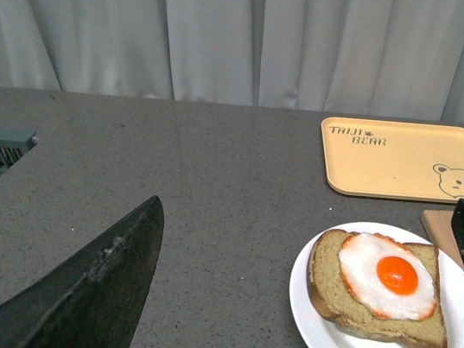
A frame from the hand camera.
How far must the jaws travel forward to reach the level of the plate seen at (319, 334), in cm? Close to 11.1 cm.
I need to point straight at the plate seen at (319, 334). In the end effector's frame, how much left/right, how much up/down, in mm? Go 33 mm to the right and 247 mm down.
